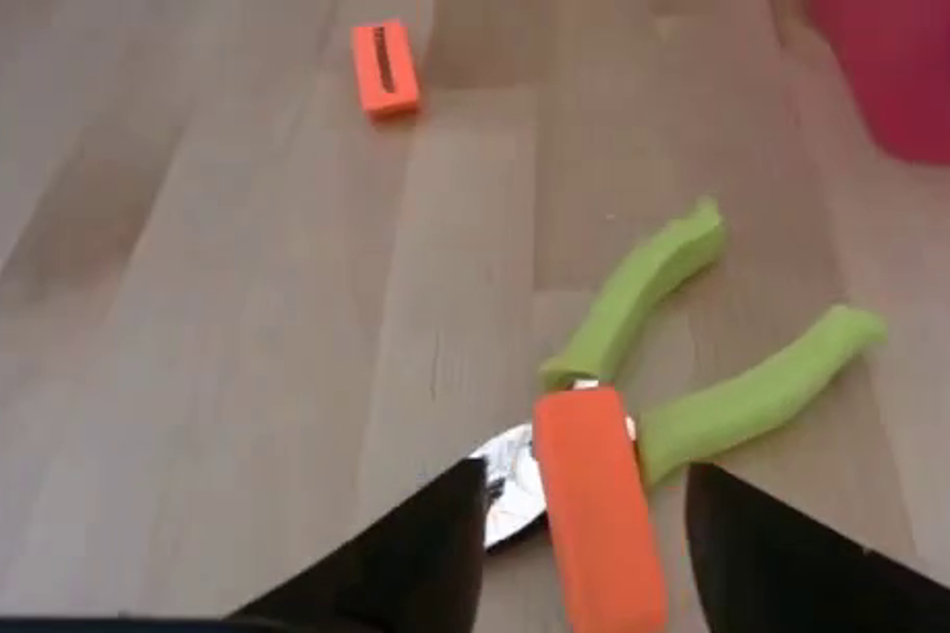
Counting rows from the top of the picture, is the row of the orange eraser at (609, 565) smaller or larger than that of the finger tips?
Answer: The row number is larger for the orange eraser at (609, 565).
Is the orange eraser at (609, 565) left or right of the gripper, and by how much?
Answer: From here, 1.0 centimeters to the right.
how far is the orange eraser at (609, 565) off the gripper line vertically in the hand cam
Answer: It's 3.7 centimeters down.
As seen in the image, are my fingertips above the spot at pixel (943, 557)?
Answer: Yes.
